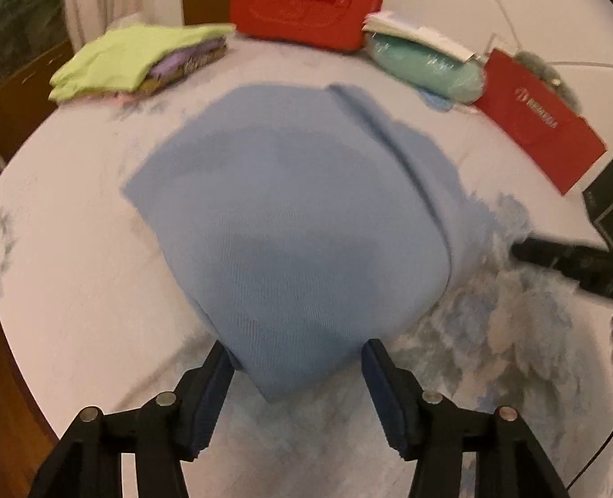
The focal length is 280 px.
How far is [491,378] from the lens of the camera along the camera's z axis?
0.174 m

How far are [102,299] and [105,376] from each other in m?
0.064

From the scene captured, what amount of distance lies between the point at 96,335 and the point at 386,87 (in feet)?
1.725

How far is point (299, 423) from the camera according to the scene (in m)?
0.156

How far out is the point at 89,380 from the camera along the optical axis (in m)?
0.147

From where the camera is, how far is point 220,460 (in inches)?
5.40

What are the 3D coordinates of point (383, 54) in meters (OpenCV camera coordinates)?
(0.141, -0.359, 0.405)

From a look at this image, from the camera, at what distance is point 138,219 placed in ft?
0.731

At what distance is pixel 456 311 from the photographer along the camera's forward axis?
0.200 m

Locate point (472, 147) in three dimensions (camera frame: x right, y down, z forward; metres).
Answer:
(0.257, -0.164, 0.356)

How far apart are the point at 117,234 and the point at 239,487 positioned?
0.232 meters

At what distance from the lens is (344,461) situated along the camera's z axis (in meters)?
0.145

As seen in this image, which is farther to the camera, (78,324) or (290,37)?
(290,37)

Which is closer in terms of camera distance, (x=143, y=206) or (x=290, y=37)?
(x=143, y=206)

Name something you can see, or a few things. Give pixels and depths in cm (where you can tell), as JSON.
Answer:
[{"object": "folded light-blue garment", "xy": [299, 237]}, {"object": "flowered bed sheet", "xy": [73, 260], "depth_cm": 19.4}, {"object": "red bag", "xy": [538, 116]}, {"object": "red case", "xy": [308, 3]}]

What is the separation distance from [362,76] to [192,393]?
522 mm

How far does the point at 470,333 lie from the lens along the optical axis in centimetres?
19.2

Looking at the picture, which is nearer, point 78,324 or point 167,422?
point 167,422
